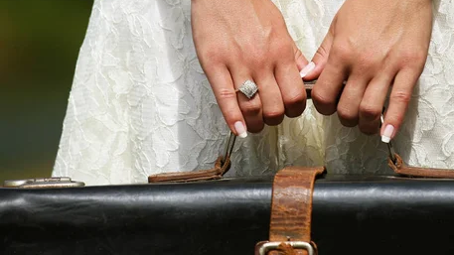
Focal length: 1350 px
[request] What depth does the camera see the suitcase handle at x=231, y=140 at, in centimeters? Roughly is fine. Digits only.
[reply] 113
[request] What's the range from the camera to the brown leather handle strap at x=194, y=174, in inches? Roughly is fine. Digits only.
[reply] 43
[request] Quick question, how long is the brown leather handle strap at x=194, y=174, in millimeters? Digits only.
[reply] 68
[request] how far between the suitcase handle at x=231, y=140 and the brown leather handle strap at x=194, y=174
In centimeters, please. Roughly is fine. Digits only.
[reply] 5
